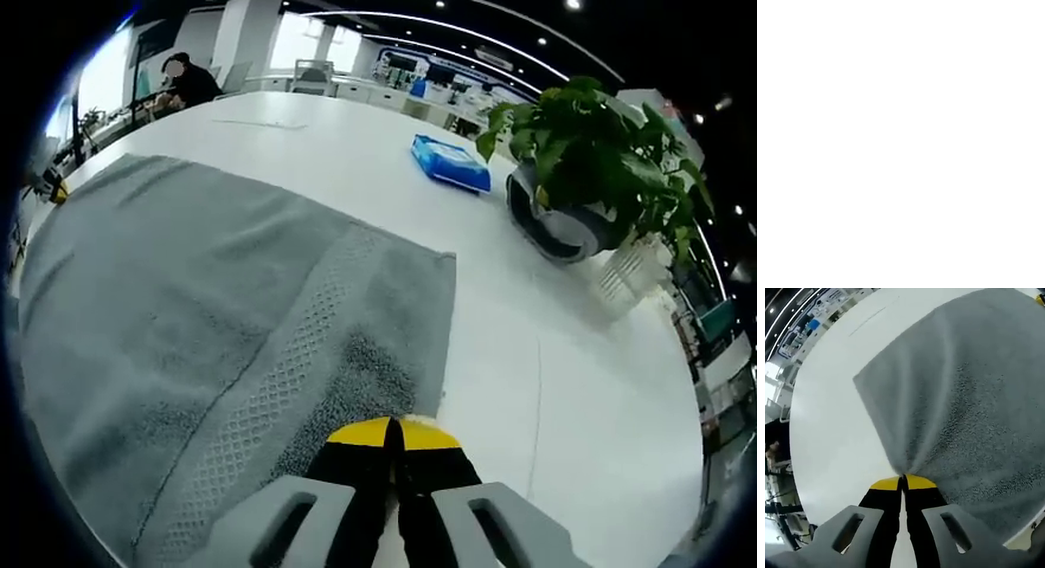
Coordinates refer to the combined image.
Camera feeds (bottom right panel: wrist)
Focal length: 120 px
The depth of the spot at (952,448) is 0.12 m.
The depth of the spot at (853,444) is 0.18 m.
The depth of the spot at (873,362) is 0.20 m.
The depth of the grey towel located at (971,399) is 0.12 m.
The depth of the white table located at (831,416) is 0.22 m.
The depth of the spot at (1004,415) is 0.10 m.
